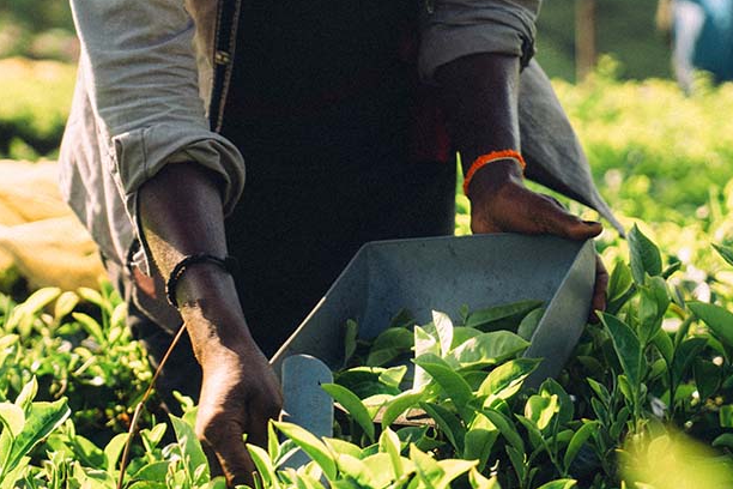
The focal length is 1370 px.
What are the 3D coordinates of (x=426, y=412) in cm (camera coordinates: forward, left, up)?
(145, -6, -18)

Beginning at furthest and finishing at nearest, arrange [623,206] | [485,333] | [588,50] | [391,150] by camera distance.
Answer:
[588,50] → [623,206] → [391,150] → [485,333]

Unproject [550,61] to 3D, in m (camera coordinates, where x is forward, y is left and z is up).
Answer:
(22.02, -2.96, 2.94)

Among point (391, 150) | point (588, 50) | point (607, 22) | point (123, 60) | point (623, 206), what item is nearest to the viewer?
point (123, 60)

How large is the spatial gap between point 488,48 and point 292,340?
72cm

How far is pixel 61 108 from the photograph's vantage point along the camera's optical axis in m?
8.58

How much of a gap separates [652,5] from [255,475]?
2366 centimetres

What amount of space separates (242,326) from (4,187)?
2137 millimetres

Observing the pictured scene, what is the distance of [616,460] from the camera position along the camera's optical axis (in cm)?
146

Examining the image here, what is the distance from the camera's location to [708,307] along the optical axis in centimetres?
138

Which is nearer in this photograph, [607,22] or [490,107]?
[490,107]

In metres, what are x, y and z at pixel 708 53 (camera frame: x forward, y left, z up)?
(11.34, -2.83, 1.58)

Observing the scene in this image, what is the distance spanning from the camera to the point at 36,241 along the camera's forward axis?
3.20 m

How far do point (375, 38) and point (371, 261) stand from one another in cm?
59

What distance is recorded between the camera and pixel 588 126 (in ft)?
18.9

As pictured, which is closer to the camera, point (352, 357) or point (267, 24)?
point (352, 357)

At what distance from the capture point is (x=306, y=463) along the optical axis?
146 cm

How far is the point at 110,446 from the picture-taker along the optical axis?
5.11ft

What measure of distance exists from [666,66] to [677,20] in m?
11.0

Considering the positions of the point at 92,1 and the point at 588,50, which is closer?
the point at 92,1

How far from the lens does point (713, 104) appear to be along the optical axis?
22.1 ft

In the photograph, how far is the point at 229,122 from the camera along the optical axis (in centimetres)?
225

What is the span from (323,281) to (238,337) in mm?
807
